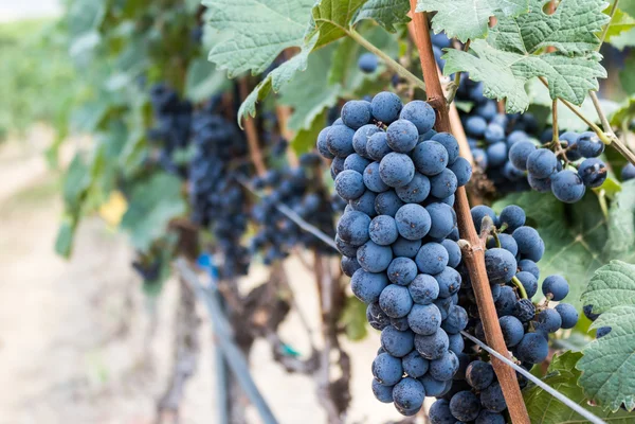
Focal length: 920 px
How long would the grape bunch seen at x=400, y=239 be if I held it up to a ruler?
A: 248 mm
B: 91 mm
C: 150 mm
C
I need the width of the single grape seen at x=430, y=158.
17 mm
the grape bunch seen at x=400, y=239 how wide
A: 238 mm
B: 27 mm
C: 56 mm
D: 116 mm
C
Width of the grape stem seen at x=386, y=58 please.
3 mm
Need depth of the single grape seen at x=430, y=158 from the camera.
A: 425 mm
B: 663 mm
A
